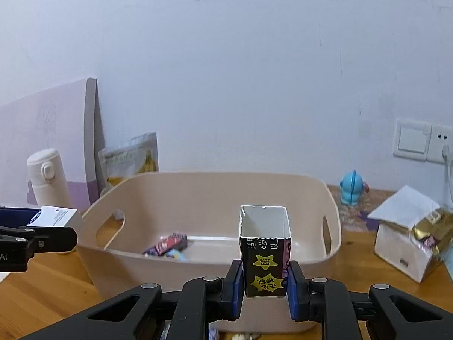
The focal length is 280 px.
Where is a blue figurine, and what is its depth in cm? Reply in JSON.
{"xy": [353, 187], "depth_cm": 54.8}
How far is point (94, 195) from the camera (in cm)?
70.4
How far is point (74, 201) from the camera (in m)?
0.698
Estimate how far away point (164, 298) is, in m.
0.086
